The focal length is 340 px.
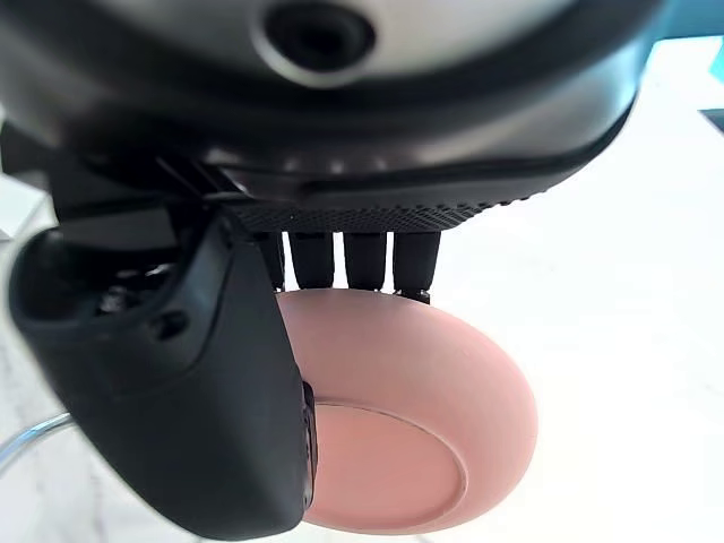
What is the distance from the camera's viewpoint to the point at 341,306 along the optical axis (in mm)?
124

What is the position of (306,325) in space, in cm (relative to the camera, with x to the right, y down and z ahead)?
(-2.0, 1.5, 12.1)

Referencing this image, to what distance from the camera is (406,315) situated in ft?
0.404

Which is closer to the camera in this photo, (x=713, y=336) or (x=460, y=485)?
(x=460, y=485)

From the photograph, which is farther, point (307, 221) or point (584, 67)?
point (307, 221)

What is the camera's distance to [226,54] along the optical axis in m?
0.042

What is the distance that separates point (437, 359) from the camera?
0.392ft

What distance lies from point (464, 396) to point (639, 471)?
439 millimetres

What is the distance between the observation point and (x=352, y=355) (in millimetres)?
116

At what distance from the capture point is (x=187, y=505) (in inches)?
2.55

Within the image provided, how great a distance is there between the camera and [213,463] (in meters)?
0.061

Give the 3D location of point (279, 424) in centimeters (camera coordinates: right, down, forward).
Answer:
(-1.7, 3.0, 7.3)

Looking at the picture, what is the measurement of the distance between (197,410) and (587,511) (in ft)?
1.642

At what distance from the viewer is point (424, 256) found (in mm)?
125

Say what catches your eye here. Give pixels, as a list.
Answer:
- pink plate (402, 424)

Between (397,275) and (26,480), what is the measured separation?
26.37 inches

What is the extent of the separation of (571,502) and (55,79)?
532mm

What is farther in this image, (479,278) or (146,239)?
(479,278)
